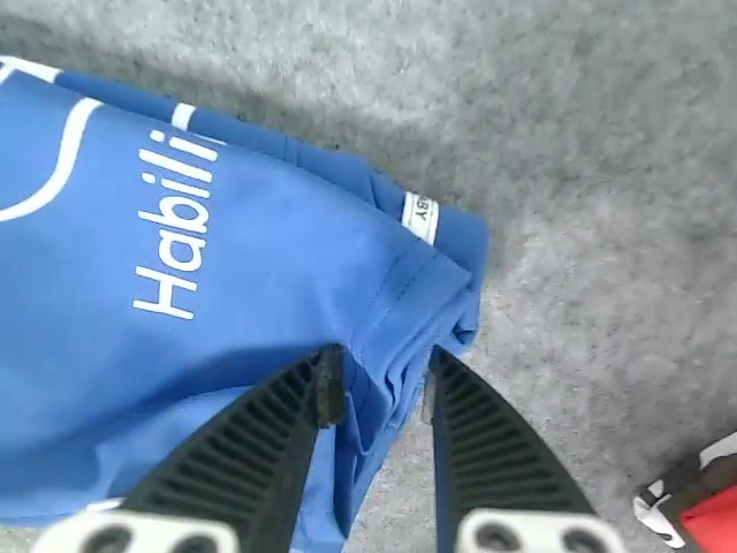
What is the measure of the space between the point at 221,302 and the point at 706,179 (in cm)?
15.6

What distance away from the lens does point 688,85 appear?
6.14 inches

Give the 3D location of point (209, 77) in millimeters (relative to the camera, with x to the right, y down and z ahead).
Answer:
(-47, -59, 160)

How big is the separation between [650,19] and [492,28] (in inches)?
1.75

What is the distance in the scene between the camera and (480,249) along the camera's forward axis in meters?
0.151

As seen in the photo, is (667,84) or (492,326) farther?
(492,326)

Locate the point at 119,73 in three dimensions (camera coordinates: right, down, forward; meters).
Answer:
(-0.075, -0.061, 0.160)

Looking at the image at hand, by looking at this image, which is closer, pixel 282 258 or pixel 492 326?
pixel 282 258

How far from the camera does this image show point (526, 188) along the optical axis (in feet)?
0.561

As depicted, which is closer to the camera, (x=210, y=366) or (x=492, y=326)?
(x=210, y=366)

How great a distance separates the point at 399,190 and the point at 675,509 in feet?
0.554

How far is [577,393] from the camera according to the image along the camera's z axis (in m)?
0.206

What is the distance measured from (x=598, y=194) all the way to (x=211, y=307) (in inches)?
4.98

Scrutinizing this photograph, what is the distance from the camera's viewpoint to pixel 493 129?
0.536ft

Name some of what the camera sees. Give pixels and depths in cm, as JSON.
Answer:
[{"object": "blue shirt", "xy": [220, 334], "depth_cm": 14.8}]

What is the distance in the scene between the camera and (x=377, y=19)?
15.1 cm

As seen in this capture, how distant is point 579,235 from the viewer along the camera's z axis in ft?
0.582

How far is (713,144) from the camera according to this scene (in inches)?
6.42
